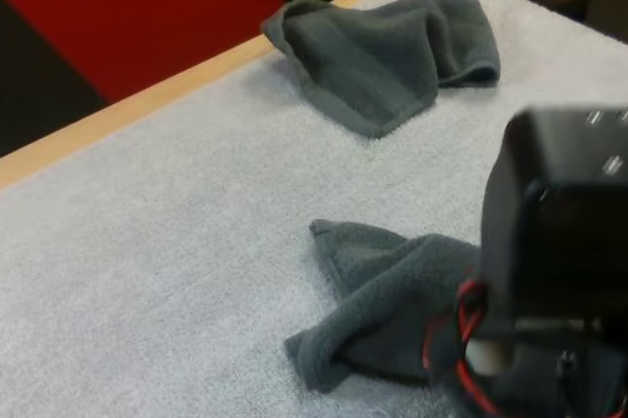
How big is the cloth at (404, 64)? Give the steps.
Actual size ~ 18.1 cm
Opposite edges: (296, 70), (499, 59)
Size in pixels = sqrt((499 - 296)**2 + (70 - 59)**2) = 203 px
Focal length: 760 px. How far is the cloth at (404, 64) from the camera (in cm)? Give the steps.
Depth = focal length * actual size / size in pixels = 760 * 18.1 / 203 = 67.8 cm
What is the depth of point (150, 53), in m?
1.002
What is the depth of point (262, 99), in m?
0.680
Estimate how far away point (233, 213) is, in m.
0.583
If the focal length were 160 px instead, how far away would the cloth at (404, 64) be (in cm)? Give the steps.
Depth = focal length * actual size / size in pixels = 160 * 18.1 / 203 = 14.3 cm
